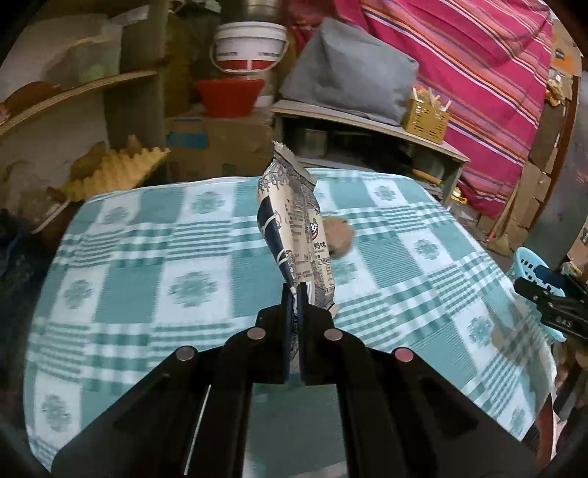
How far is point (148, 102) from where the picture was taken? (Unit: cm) Roughly 49 centimeters.
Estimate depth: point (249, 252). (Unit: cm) Roughly 26 centimeters.
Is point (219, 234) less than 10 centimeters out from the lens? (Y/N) N.
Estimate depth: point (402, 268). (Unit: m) Roughly 0.27 meters.
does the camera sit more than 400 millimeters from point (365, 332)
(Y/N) N.
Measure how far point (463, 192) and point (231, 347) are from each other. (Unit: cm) Roughly 160 centimeters.
